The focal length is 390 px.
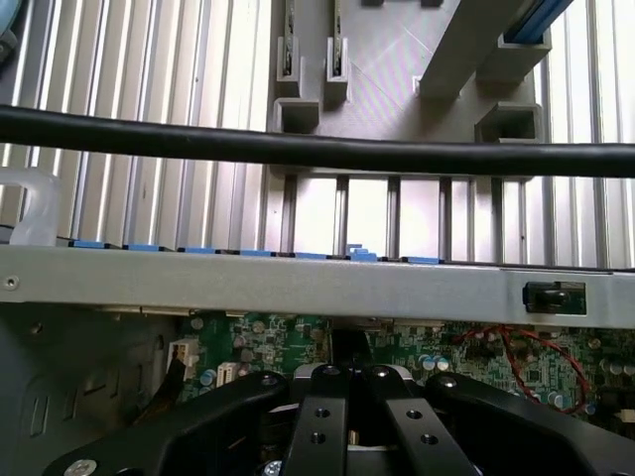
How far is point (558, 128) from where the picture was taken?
12.11 inches

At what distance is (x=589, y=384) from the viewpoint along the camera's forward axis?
26.0cm

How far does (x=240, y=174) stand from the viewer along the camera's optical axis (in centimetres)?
29.8

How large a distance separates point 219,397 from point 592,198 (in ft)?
1.052

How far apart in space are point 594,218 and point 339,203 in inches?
7.77

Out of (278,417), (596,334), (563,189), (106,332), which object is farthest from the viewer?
(563,189)

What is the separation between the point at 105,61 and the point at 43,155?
0.089 metres

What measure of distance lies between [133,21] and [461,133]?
278 millimetres

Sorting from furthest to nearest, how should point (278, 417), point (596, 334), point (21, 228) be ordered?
point (596, 334), point (21, 228), point (278, 417)

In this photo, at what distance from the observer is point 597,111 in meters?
0.310

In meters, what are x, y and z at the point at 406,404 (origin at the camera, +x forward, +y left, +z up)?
(0.094, -0.022, -0.039)

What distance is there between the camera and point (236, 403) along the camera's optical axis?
0.097 metres

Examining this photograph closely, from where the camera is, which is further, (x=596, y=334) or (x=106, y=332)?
(x=596, y=334)

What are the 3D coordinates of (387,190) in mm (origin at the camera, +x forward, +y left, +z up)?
(298, -54, 39)

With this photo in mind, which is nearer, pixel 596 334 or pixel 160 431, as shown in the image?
pixel 160 431

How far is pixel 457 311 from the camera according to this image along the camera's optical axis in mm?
117

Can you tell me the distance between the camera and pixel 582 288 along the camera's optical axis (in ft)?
0.392

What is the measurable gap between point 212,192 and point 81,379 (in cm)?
16.3

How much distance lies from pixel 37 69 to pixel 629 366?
48.5 centimetres

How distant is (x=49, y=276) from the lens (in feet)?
0.381

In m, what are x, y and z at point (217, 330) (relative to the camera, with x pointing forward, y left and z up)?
(0.266, 0.067, -0.060)

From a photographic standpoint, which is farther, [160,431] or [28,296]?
[28,296]

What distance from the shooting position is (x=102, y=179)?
0.970 feet
